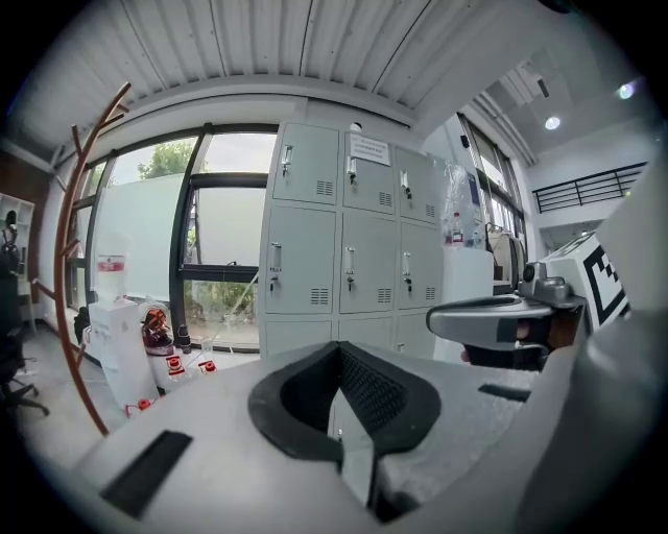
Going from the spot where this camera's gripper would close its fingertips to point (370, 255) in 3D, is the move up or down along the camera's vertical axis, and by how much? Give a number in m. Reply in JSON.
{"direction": "up", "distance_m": 0.099}

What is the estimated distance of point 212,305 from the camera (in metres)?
1.23

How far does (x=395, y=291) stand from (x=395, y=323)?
6.16 inches

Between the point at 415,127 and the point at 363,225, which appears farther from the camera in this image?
the point at 415,127

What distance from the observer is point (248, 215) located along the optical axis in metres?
1.30

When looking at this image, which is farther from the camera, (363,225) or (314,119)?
(314,119)

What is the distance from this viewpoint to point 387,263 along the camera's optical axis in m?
0.69

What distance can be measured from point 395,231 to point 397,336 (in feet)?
1.66

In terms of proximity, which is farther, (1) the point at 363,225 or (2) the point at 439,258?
(2) the point at 439,258

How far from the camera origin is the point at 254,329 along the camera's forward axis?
4.431ft

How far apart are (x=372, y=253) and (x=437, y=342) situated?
658 millimetres

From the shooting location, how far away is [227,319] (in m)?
1.26

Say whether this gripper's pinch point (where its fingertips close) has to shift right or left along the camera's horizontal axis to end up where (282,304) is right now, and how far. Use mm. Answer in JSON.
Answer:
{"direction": "left", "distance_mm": 211}

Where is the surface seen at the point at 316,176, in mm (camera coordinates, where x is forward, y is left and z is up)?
(615, 80, 378)

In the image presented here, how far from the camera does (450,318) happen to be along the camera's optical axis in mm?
109

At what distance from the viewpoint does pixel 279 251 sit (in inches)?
22.65

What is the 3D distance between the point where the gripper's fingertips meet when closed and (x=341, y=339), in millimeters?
579

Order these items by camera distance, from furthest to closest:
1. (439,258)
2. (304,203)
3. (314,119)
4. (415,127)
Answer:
(415,127) > (314,119) > (439,258) > (304,203)

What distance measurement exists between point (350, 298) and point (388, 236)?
33.2 cm

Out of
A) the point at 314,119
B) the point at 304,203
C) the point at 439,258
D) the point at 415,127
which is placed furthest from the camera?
the point at 415,127

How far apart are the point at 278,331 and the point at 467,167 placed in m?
2.75

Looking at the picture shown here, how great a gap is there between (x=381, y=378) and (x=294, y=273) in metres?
0.56

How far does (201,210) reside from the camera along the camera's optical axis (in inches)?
46.50

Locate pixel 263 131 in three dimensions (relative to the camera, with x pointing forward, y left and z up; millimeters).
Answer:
(1264, 749, 1395)

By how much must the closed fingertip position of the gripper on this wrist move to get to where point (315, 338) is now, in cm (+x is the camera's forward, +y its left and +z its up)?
(49.3, 8.8, -24.3)

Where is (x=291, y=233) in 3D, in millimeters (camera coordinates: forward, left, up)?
(588, 169, 125)

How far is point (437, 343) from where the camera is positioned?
2.486ft
